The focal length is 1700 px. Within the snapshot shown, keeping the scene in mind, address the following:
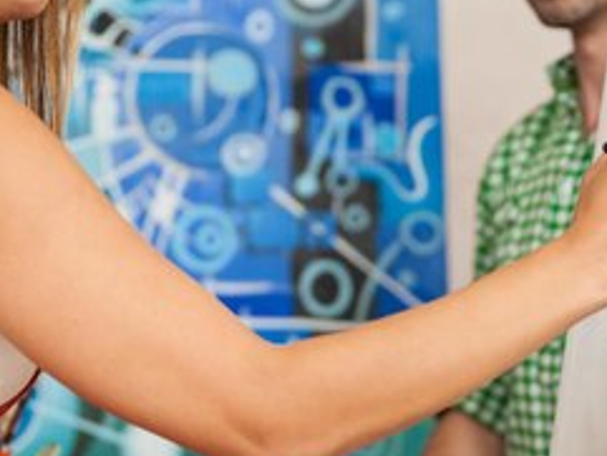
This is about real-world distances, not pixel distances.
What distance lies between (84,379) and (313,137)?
6.91 ft

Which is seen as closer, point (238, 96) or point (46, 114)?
point (46, 114)

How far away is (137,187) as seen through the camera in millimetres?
3120

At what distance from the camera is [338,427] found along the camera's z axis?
110 cm

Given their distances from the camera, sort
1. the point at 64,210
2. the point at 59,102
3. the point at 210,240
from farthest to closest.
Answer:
the point at 210,240 > the point at 59,102 > the point at 64,210

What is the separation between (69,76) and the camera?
150cm

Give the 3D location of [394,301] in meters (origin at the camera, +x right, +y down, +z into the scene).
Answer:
(0.17, 0.13, 3.12)

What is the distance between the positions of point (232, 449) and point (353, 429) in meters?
0.08

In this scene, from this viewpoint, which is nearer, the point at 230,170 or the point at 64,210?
the point at 64,210

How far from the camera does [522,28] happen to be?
3.47 metres

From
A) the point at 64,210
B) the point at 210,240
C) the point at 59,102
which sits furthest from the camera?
the point at 210,240

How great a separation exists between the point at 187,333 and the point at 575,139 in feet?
3.69

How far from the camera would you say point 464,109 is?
3477mm

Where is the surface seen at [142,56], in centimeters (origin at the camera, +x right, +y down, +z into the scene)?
(-30, -32, 315)

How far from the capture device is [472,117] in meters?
3.48

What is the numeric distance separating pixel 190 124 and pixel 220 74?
0.36ft

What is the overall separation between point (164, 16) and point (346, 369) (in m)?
2.15

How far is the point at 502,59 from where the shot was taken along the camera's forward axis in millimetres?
3467

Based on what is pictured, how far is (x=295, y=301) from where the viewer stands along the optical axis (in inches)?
122

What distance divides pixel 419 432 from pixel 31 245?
2.10 meters

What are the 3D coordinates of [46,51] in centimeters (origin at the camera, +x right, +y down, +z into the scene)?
(-22, -15, 148)

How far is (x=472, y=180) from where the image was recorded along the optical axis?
3468mm
